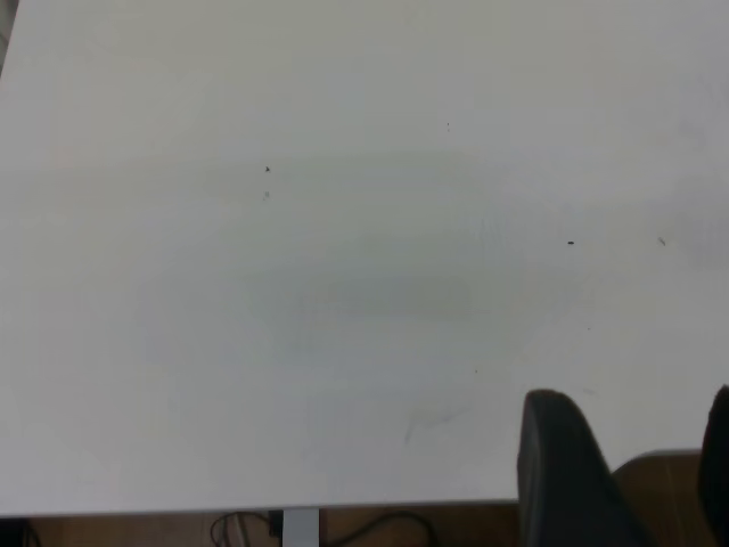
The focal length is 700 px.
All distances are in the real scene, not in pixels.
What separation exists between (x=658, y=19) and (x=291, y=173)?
296mm

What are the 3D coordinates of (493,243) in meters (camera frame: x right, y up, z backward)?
(0.080, 0.026, -0.461)

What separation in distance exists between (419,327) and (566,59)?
0.23 meters

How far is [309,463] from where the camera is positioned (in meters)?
0.41

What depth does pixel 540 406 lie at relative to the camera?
4.56 inches

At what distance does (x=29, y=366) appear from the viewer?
449mm

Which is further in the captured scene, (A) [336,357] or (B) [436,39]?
(B) [436,39]

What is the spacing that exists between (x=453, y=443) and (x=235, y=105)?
0.29 metres

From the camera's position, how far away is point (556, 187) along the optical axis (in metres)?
0.47

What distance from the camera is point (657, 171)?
474mm

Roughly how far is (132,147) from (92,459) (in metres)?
0.22

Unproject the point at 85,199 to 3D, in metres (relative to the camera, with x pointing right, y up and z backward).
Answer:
(-0.201, 0.057, -0.493)

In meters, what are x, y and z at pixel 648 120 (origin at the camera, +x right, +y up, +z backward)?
(0.192, 0.113, -0.489)

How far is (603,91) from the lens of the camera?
0.50 meters

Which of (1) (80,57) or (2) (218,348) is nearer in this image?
(2) (218,348)

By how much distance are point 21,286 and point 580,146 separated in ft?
1.28

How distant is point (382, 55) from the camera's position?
0.53 metres

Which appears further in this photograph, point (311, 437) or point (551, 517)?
point (311, 437)

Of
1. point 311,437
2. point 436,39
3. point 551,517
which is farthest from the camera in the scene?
point 436,39

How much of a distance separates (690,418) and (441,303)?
0.16m

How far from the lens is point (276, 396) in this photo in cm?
43.1

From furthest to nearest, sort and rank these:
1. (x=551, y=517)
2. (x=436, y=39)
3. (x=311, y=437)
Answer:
(x=436, y=39)
(x=311, y=437)
(x=551, y=517)

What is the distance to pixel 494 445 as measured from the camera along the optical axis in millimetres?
412
